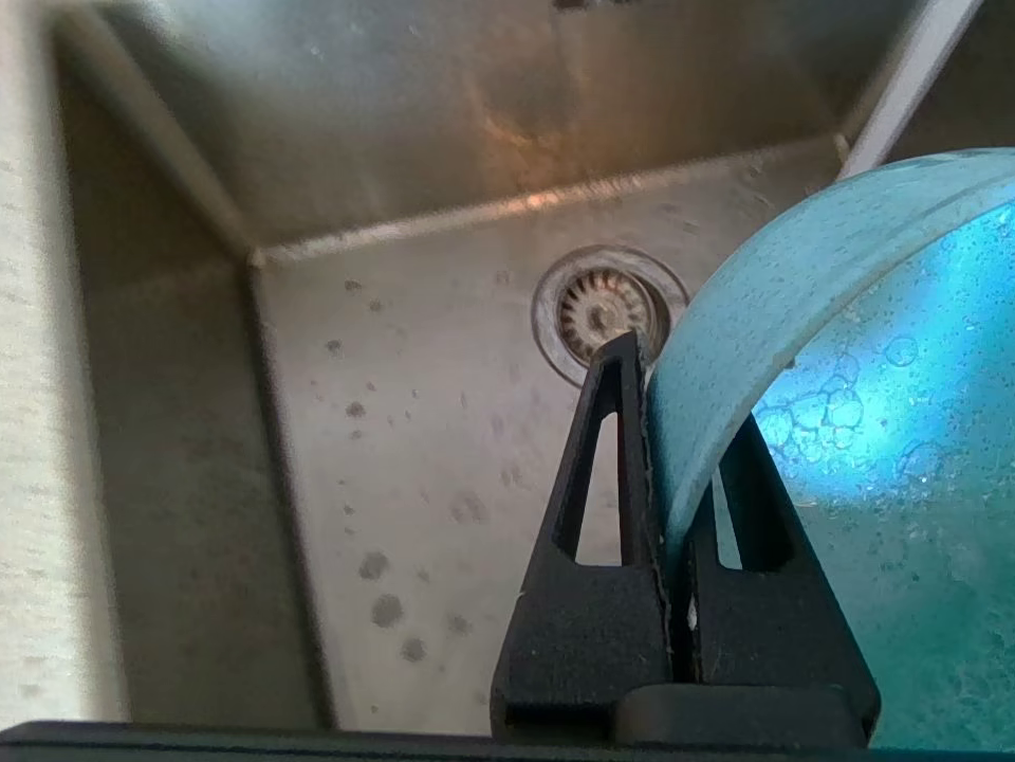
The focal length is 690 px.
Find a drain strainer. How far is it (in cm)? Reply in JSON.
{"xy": [607, 294], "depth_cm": 49.8}
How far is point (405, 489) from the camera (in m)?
0.44
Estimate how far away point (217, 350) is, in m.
0.37
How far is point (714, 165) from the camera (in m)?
0.55
